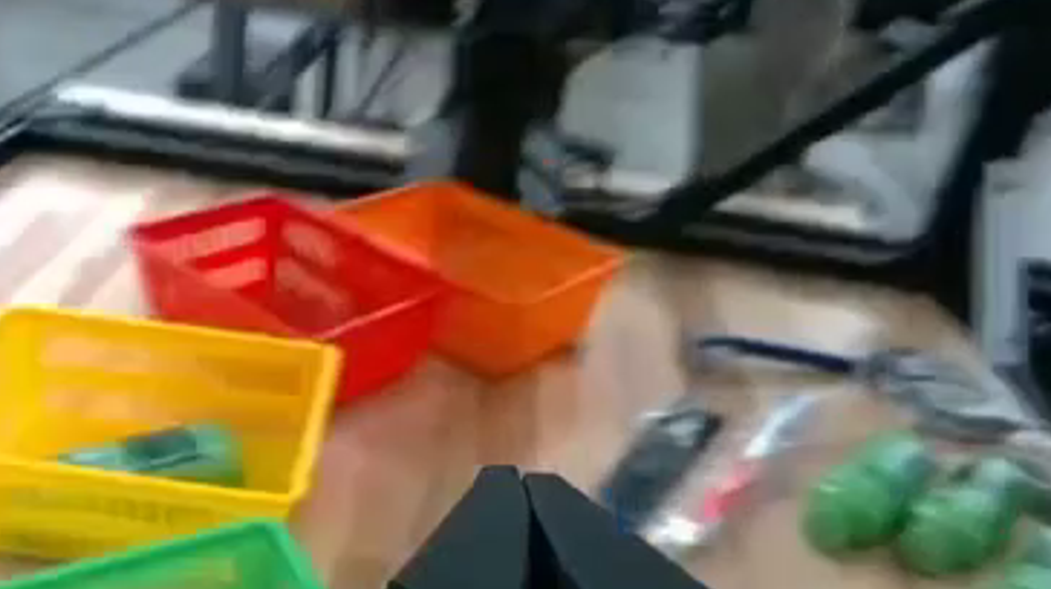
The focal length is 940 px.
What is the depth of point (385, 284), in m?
0.597
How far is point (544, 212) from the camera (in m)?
0.783
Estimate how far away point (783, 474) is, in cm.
54.1
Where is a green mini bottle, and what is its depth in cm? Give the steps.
Position in the image: (861, 500)
Edge pixels: (840, 466), (899, 525)
Span in the image = √((899 − 840)² + (525 − 466)²) = 83 px
True span ≈ 4.1 cm
Depth = focal length × true span ÷ span in the image = 940 × 4.1 ÷ 83 = 46.4 cm
